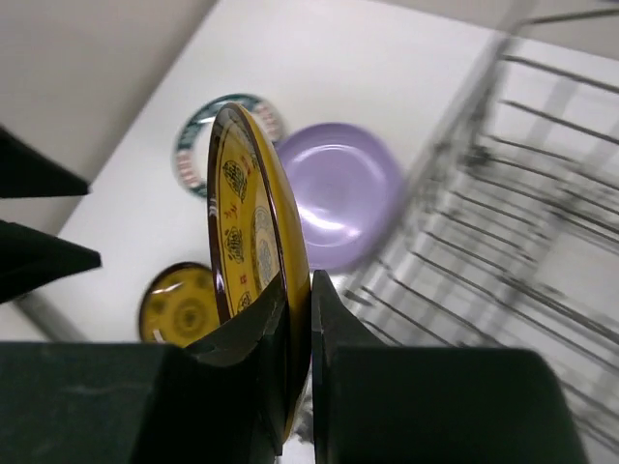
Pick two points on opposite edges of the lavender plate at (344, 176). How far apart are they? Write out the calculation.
Actual size: about 19.0 cm
Edges: (328, 123), (365, 254)
Size in pixels = sqrt((365 - 328)^2 + (254 - 123)^2) = 136 px
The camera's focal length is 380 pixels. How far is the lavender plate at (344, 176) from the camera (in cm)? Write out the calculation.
Distance = focal length * actual size / size in pixels = 380 * 19.0 / 136 = 53.1 cm
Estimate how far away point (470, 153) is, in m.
0.471
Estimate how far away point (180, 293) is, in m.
0.533
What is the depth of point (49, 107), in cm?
58.2
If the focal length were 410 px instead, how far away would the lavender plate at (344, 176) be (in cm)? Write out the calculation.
Distance = focal length * actual size / size in pixels = 410 * 19.0 / 136 = 57.3 cm
